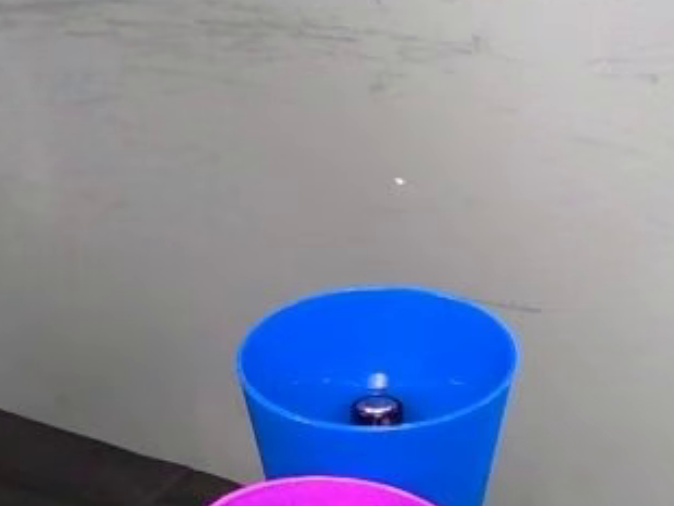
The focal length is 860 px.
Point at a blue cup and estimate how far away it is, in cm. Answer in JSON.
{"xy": [338, 352], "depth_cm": 22.2}
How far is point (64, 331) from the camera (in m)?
0.903
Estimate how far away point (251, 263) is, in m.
0.733
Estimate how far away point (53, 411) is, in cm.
99.4
